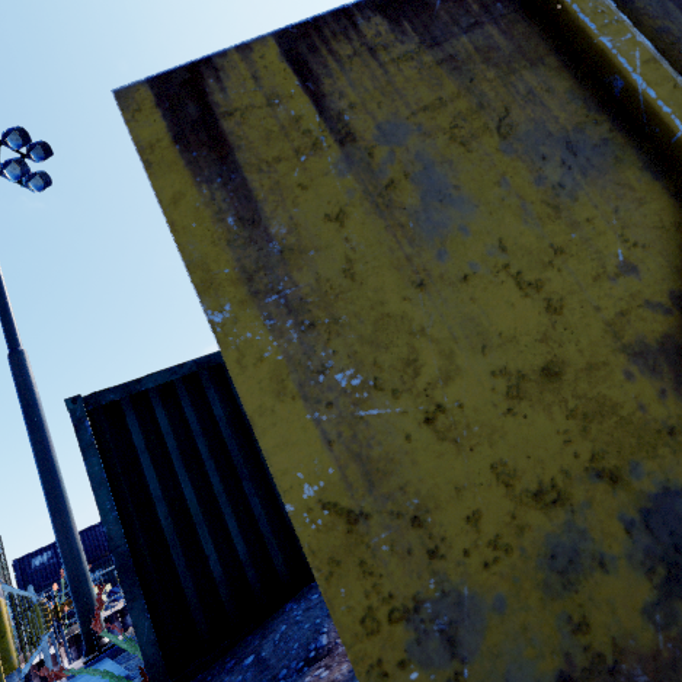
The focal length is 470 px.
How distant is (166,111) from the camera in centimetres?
72

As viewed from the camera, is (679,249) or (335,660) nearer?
(679,249)

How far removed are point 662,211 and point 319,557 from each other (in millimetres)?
677

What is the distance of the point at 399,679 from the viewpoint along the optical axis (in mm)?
541

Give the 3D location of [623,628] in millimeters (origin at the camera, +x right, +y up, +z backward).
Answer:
(315, -318, -549)

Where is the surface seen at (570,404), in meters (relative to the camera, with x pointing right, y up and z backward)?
(0.30, -0.08, -0.61)

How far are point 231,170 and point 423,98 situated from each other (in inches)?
13.1

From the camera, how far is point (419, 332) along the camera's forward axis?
631mm

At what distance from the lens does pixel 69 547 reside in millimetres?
8546

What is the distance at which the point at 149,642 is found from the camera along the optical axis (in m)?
3.95

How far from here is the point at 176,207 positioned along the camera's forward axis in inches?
26.7

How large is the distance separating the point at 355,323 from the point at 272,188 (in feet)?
0.81

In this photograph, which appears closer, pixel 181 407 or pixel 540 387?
pixel 540 387

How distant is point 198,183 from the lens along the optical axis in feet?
2.26

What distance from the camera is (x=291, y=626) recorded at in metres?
3.74

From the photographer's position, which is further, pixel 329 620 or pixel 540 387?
pixel 329 620

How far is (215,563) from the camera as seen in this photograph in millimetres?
4352

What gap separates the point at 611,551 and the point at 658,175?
0.54m

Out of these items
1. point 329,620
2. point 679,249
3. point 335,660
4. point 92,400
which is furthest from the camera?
point 92,400

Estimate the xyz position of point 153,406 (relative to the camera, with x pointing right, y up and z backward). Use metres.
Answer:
(-1.84, -0.62, -4.66)

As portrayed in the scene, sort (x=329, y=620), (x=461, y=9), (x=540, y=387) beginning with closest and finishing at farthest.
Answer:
1. (x=540, y=387)
2. (x=461, y=9)
3. (x=329, y=620)

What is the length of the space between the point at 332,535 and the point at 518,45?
81 centimetres

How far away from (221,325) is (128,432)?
4380 millimetres
